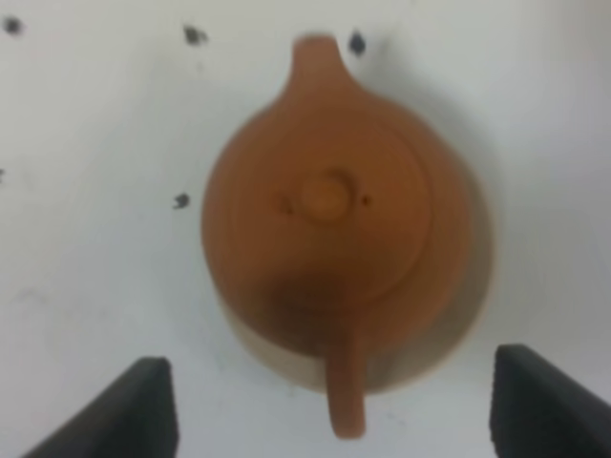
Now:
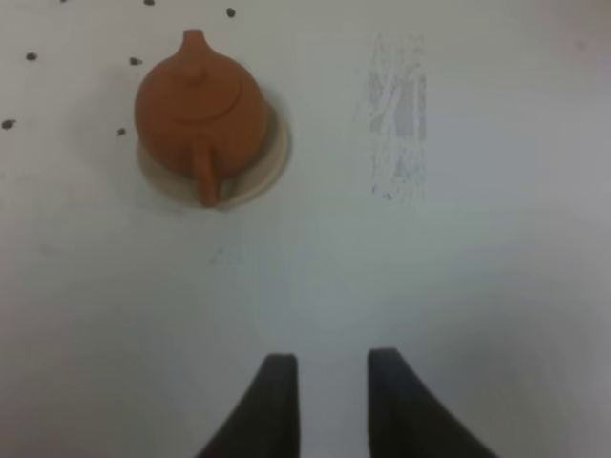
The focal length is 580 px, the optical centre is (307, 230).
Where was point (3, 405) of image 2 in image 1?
out of view
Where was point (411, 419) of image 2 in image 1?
on the gripper
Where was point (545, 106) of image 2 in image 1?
out of view
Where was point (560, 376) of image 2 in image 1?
out of view
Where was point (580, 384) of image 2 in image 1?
out of view
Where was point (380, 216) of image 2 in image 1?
out of view
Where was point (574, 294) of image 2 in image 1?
out of view
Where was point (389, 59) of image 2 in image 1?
out of view
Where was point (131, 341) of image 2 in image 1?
out of view
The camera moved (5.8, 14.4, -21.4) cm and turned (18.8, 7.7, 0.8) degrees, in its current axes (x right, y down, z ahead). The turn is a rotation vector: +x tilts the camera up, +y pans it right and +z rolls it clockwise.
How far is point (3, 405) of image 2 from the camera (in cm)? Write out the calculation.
Same point in image 1: out of view, so can't triangulate
Estimated depth ~ 34.3 cm
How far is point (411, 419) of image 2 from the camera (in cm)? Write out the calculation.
Same point in image 1: it moves with the camera, so can't triangulate
Estimated depth ~ 8.8 cm
